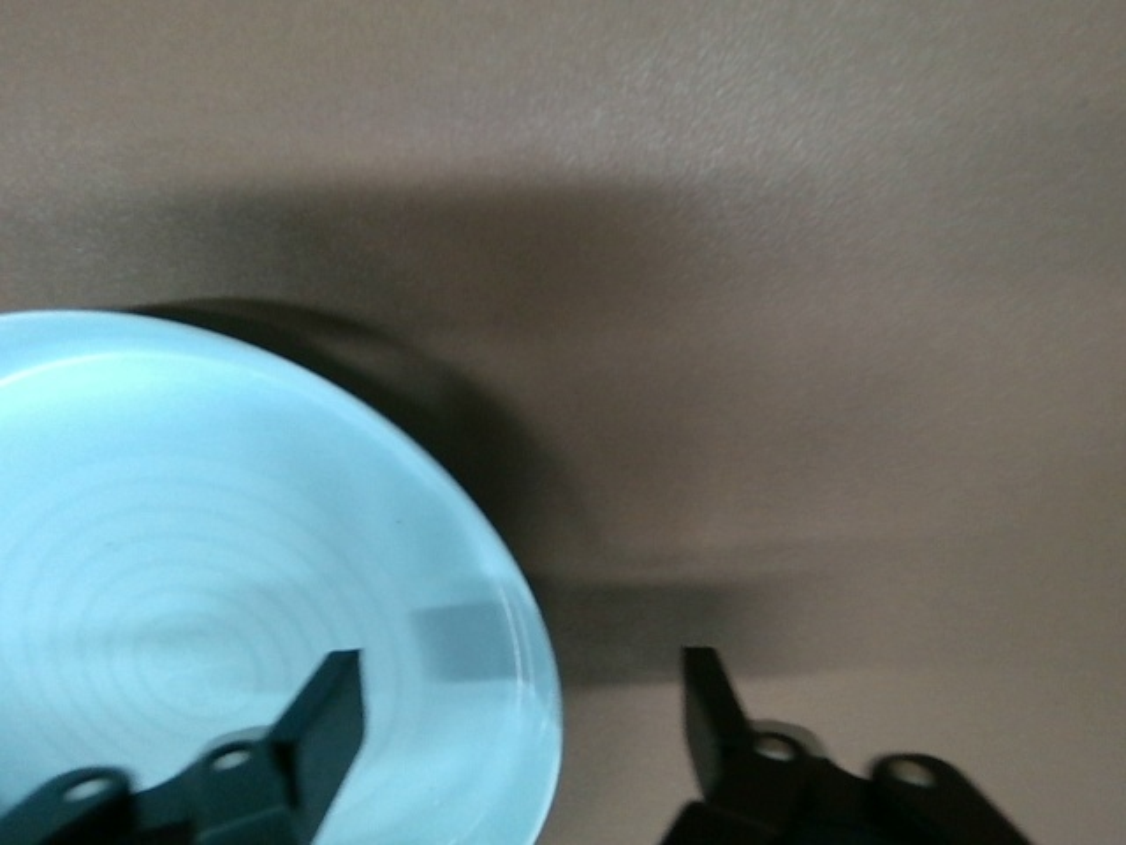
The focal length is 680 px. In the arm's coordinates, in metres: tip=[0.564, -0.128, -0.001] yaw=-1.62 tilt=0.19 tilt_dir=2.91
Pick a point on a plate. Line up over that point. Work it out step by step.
Plate: pixel (217, 523)
Going straight down, the gripper lands at: (523, 670)
Gap right in the image ≈ -0.070 m
Gap up in the image ≈ 0.038 m
Image right, in the arm's axes = (cos(yaw), sin(yaw)) = (cos(-1.62), sin(-1.62)) = (-0.049, -0.999)
Image up, in the arm's axes = (-sin(yaw), cos(yaw)) = (0.999, -0.049)
Move = gap right × image right + gap up × image up = -0.070 × (-0.049, -0.999) + 0.038 × (0.999, -0.049) = (0.041, 0.068) m
New position = tip + move = (0.564, -0.128) + (0.041, 0.068) = (0.605, -0.060) m
Length of the move = √(0.041² + 0.068²) = 0.079 m
Lined up before moving (within 0.02 m)? 0.079 ≥ 0.02, so no
